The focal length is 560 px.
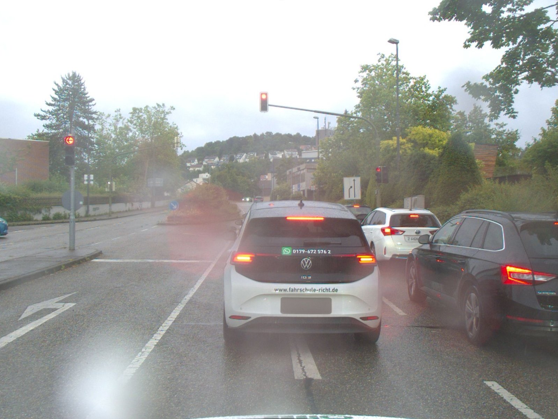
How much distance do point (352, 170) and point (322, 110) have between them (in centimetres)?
1767

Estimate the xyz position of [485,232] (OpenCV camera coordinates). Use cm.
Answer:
(245, 26, 670)

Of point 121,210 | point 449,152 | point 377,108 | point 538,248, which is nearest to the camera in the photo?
point 538,248

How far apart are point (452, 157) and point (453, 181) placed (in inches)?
45.6

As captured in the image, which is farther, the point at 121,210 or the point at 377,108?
the point at 121,210

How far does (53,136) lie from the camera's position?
7860 centimetres

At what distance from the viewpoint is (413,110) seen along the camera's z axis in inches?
2112

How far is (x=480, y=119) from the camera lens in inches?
3092

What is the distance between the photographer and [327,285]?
5724mm

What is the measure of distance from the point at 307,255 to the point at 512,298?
6.86 feet

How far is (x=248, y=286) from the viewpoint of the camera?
5779 mm

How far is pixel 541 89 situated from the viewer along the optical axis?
1560cm

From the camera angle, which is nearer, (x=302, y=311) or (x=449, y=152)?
(x=302, y=311)

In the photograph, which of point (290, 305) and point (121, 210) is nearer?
point (290, 305)

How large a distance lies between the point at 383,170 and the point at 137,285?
803 inches

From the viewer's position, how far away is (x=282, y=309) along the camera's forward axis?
5.71 metres

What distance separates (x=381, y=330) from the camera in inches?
230

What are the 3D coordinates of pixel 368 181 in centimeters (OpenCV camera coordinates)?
(678, -199, 4242)

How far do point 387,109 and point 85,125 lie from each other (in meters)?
45.3

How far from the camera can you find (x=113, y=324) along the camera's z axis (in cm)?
718

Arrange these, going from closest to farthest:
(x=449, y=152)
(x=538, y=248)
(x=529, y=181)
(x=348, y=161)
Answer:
(x=538, y=248) → (x=529, y=181) → (x=449, y=152) → (x=348, y=161)

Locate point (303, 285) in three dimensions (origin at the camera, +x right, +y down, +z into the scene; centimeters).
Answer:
(25, 74, 571)

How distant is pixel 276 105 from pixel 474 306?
78.0ft
